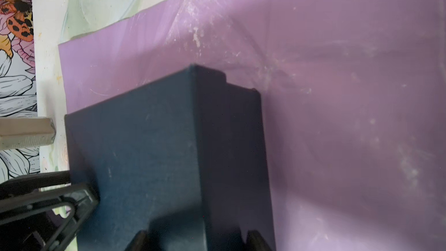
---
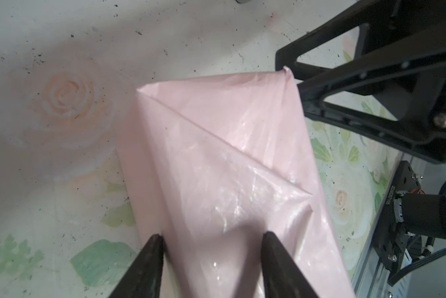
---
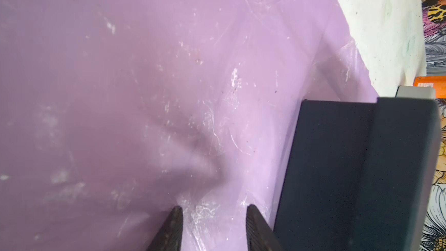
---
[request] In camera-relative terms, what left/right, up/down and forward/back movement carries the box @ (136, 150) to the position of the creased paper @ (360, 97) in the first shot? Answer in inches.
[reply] right 4.5 inches / up 1.0 inches / forward 0.0 inches
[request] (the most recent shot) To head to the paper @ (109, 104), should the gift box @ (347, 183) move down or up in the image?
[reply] up
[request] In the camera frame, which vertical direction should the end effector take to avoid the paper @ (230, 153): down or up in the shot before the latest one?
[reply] down
